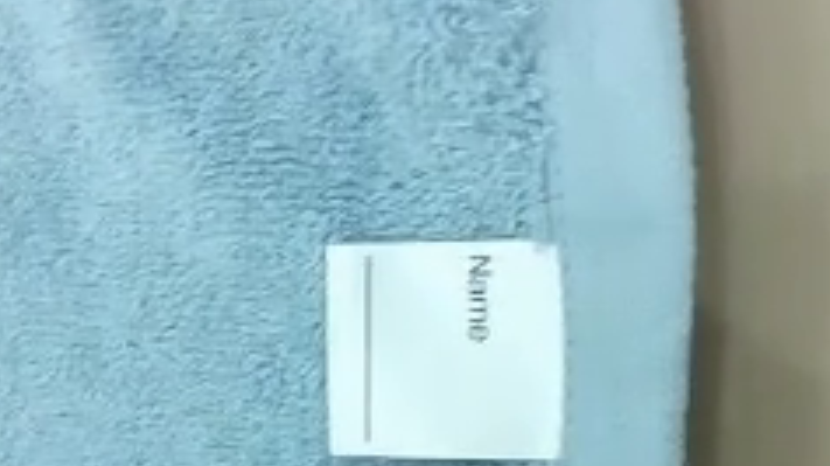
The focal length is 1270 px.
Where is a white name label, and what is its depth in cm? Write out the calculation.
Pixel: (443, 324)
Edge pixels: (330, 350), (562, 350)
Span in pixels = 562 - 330 = 232 px
Actual span ≈ 3.5 cm
Depth = focal length * actual span / span in pixels = 1270 * 3.5 / 232 = 19.2 cm
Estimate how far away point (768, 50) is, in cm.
16.6
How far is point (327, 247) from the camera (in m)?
0.19
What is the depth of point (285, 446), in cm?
19.6
